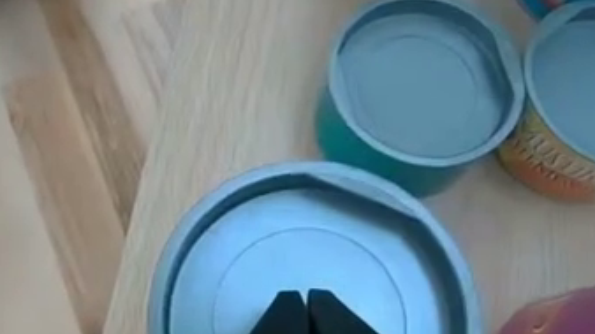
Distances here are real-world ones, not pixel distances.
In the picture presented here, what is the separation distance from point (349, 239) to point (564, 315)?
0.217ft

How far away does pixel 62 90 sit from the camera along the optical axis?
349 millimetres

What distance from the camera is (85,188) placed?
0.328 meters

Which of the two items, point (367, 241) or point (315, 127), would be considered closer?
point (367, 241)

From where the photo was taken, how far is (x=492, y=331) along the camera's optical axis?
186 mm

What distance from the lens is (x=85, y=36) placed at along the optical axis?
36.5 cm

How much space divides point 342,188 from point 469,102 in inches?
3.29

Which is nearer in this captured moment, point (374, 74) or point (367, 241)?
point (367, 241)

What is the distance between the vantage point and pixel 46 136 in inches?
13.28

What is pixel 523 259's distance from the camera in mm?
195

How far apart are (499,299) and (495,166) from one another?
0.048 metres

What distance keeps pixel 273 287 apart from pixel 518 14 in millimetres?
177

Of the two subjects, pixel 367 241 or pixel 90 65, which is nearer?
pixel 367 241

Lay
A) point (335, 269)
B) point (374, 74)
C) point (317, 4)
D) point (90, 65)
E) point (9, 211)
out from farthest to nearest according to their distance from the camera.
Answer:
point (90, 65), point (9, 211), point (317, 4), point (374, 74), point (335, 269)

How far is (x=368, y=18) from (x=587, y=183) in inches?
3.49

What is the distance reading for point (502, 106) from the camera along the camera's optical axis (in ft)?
0.627

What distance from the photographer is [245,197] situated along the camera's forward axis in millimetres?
122

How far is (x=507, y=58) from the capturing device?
0.627ft

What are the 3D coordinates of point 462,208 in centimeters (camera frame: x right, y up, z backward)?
(5.5, -1.5, -20.1)

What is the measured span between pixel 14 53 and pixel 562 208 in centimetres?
32.0

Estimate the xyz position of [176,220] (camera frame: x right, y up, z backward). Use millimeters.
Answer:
(-39, -18, -183)

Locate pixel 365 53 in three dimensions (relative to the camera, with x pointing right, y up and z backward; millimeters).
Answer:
(21, 36, -192)

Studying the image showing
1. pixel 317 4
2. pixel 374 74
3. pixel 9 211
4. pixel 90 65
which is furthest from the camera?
pixel 90 65
